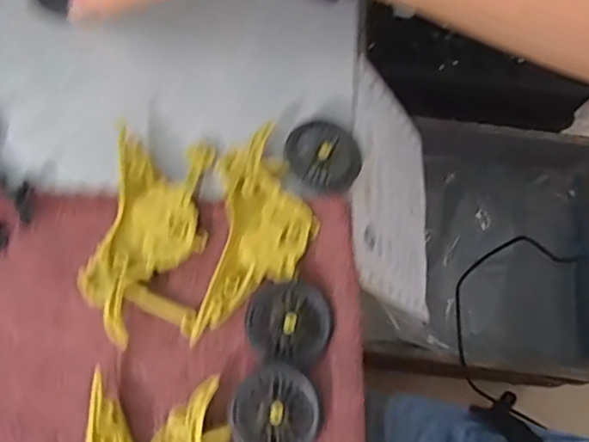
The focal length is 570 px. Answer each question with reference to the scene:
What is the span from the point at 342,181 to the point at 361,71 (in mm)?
74

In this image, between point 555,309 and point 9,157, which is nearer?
point 9,157

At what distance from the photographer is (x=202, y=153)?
0.280m

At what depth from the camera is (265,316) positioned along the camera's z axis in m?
0.257

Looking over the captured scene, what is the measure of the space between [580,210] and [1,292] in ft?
2.961

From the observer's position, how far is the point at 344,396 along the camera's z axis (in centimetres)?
24.5

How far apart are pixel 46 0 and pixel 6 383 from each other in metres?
0.200

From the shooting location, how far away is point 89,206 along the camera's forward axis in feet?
0.903

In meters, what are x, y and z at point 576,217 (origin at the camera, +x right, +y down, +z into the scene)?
(0.461, -0.006, 0.932)

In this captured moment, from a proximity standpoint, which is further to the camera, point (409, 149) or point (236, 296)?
point (409, 149)

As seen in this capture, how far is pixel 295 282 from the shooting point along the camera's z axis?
259mm

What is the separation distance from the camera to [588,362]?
2.770 ft

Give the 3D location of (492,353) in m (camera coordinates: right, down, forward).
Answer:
(0.303, 0.203, 0.873)

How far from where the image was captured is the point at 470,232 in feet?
3.106

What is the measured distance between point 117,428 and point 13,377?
0.054m

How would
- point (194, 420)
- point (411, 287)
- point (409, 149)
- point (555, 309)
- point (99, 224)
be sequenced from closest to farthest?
point (194, 420)
point (99, 224)
point (411, 287)
point (409, 149)
point (555, 309)

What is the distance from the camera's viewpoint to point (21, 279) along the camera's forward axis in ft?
0.858

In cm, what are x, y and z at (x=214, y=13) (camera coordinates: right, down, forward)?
(-4.3, -11.1, 30.5)

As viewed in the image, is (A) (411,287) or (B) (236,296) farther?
(A) (411,287)

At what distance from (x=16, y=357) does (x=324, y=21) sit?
0.220 meters

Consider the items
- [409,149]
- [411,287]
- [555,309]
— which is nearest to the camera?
[411,287]

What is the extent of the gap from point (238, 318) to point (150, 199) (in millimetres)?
69

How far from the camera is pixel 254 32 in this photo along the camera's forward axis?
0.305 metres
